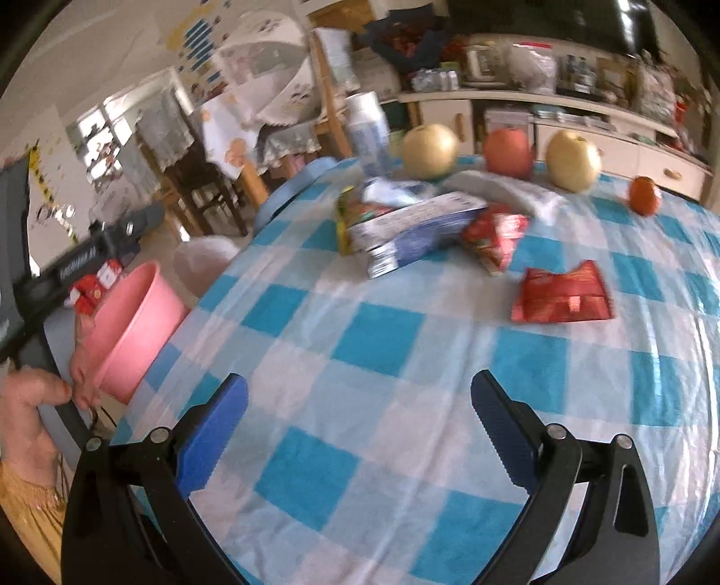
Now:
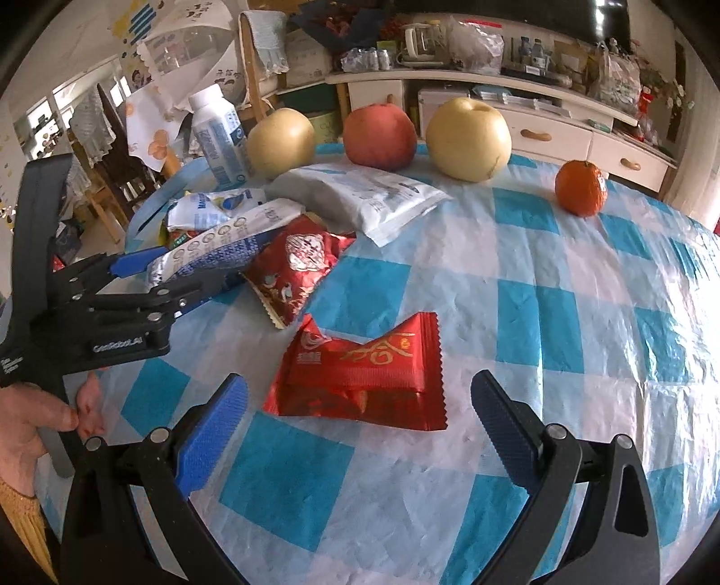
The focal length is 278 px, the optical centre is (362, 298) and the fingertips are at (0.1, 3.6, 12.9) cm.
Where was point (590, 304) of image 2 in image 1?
[660, 266]
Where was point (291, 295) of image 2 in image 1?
[502, 253]
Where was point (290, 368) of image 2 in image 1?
[527, 289]
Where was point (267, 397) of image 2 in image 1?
[510, 312]
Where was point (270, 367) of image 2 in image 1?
[504, 295]
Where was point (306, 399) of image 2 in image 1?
[543, 306]
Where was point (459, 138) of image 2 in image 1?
[570, 159]
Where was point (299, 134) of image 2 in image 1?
[451, 143]
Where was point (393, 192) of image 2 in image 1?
[538, 195]
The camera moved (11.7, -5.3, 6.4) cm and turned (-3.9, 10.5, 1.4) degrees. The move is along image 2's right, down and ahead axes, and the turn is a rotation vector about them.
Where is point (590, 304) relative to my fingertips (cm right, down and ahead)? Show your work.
Same point in image 1: (660, 266)
Lens distortion: too large to triangulate
Depth by eye ≈ 13.2 cm
Right of the camera ≈ 14.5 cm
Down from the camera ≈ 0.4 cm
Offset = (right, down, depth) - fingertips = (14.5, 0.4, 13.2) - (0.1, 3.6, 12.9) = (14.4, -3.2, 0.3) cm
Between the fingers? no
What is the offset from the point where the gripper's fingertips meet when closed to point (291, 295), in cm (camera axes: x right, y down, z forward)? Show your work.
Same point in image 1: (502, 253)
Lens distortion: too large to triangulate
Depth by eye ≈ 15.9 cm
Right of the camera = (x - centre x) · depth / focal length = (291 - 362) · 15.9 / 278 = -4.1 cm
Down from the camera = (y - centre y) · depth / focal length = (295 - 298) · 15.9 / 278 = -0.2 cm
Offset = (right, down, depth) - fingertips = (-4.1, -0.2, 15.9) - (0.1, 3.6, 12.9) = (-4.2, -3.8, 3.0) cm
Between the fingers? no
